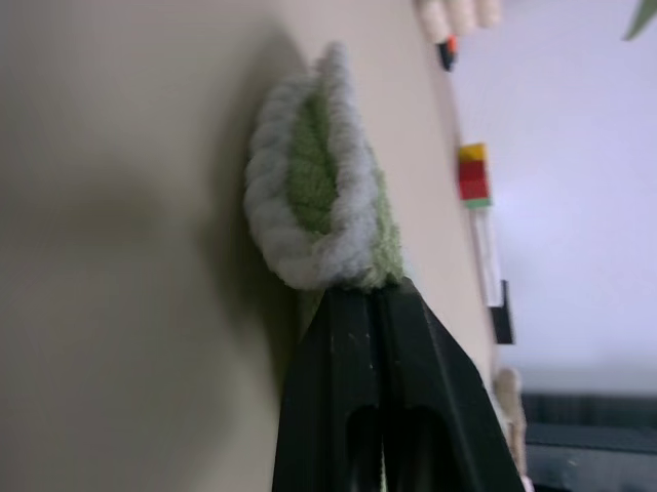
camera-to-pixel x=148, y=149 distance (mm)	75
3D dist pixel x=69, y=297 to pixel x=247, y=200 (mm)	40
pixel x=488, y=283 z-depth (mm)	734
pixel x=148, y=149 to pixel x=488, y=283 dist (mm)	740
